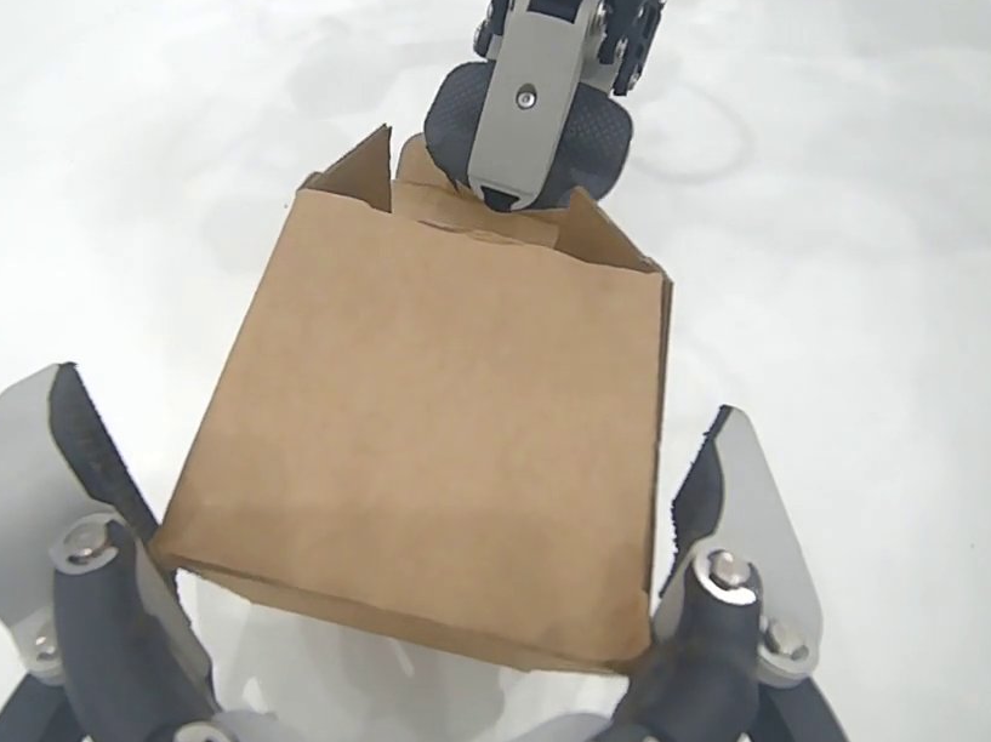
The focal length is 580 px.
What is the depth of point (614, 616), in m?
0.09
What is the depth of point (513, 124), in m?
0.15
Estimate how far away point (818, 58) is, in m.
0.30
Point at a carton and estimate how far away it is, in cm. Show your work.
Location: (429, 423)
Endpoints: (237, 335), (655, 482)
Size in the image = sqrt((655 - 237)^2 + (482 - 335)^2) = 443 px
Actual size: about 7.9 cm
Depth = focal length * actual size / size in the image = 580 * 7.9 / 443 = 10.3 cm
